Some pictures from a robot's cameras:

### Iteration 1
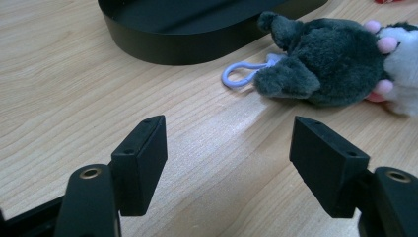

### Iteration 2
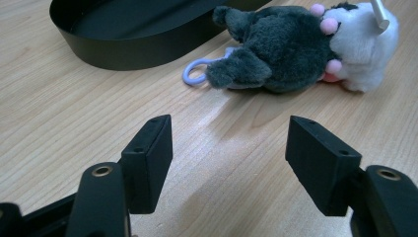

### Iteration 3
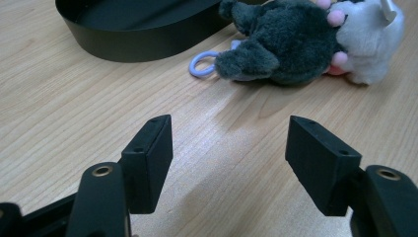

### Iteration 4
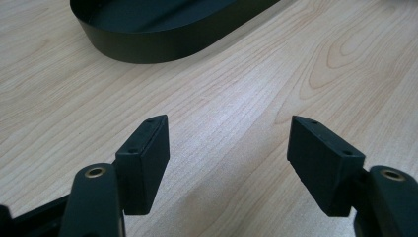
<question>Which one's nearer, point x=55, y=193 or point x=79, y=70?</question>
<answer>Should be point x=55, y=193.</answer>
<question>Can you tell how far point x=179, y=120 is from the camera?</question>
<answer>0.153 m from the camera.</answer>
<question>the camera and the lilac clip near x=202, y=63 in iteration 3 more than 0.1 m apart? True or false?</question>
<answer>True</answer>
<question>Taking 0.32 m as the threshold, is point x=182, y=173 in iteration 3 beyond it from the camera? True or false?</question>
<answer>False</answer>
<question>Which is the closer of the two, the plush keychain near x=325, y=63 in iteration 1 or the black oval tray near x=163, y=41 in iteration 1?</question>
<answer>The plush keychain is in front.</answer>
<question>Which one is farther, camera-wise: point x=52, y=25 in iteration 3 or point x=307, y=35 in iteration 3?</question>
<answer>Point x=52, y=25 in iteration 3 is farther.</answer>
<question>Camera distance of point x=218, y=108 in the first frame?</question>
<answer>Point x=218, y=108 in the first frame sits about 0.162 m away.</answer>
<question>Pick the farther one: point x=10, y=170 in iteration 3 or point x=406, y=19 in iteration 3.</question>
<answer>The farther one is point x=406, y=19 in iteration 3.</answer>
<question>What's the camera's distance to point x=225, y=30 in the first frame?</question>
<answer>It's about 0.177 m away.</answer>
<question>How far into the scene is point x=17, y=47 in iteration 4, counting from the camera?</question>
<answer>Depth: 0.209 m.</answer>
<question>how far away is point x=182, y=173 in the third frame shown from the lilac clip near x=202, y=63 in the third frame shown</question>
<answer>Roughly 0.100 m in a straight line.</answer>
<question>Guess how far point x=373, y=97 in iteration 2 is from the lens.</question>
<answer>That's 0.161 m.</answer>
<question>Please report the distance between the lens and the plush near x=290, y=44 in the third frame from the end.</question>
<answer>About 0.135 m.</answer>
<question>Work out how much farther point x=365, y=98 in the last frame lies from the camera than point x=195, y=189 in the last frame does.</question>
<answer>Around 0.031 m, I think.</answer>
